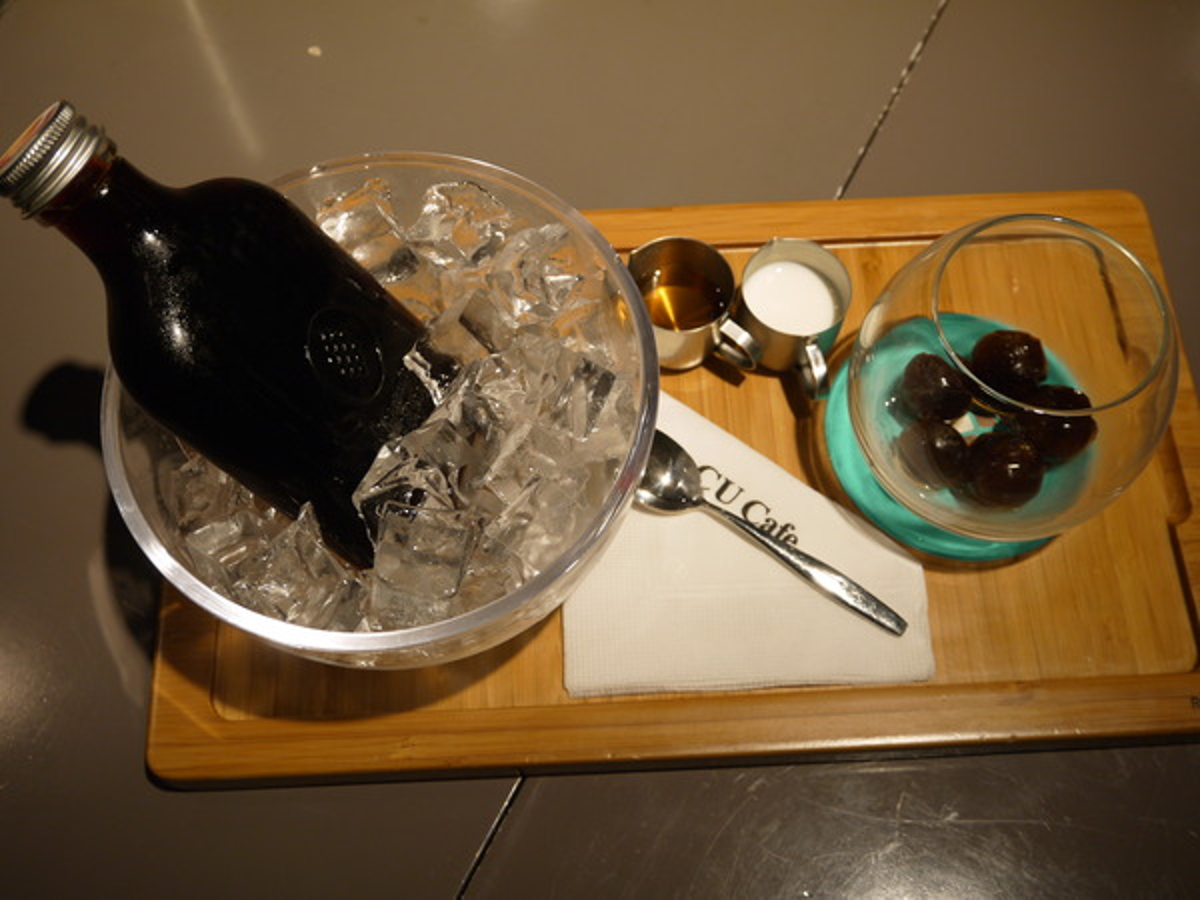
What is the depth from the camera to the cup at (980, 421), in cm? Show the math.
Edge pixels: (828, 390), (1177, 390)
Real size across the view ~ 11.9 cm
Apparent size = 1177 - 828 = 349 px
Focal length ~ 1320 px
Depth = focal length * real size / apparent size = 1320 * 11.9 / 349 = 45.0 cm
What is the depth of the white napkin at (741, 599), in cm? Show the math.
Edge pixels: (561, 611), (928, 611)
Real size across the view ~ 13.3 cm
Apparent size = 928 - 561 = 367 px
Depth = focal length * real size / apparent size = 1320 * 13.3 / 367 = 47.8 cm
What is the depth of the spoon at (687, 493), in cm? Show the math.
Edge pixels: (651, 443), (900, 636)
Real size across the view ~ 11.2 cm
Apparent size = sqrt((900 - 651)**2 + (636 - 443)**2) = 315 px
Depth = focal length * real size / apparent size = 1320 * 11.2 / 315 = 46.9 cm
